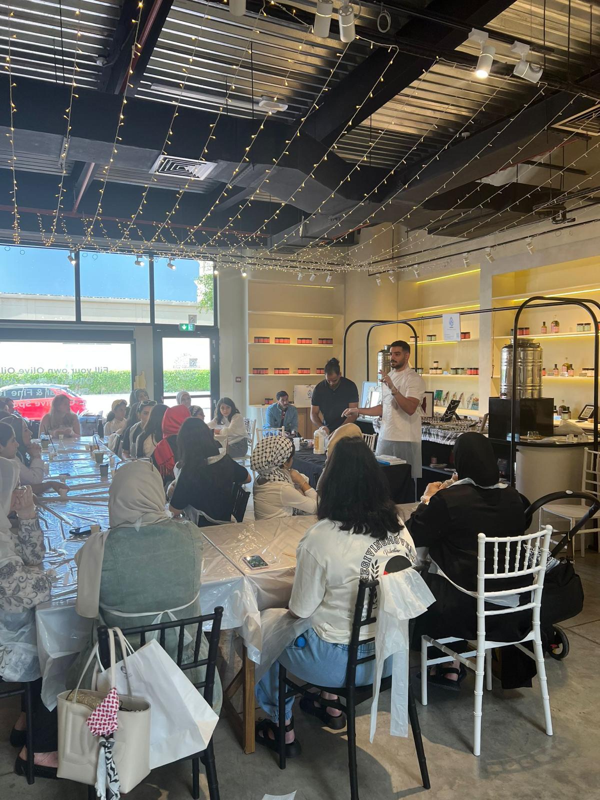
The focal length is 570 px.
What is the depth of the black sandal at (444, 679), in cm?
290.8
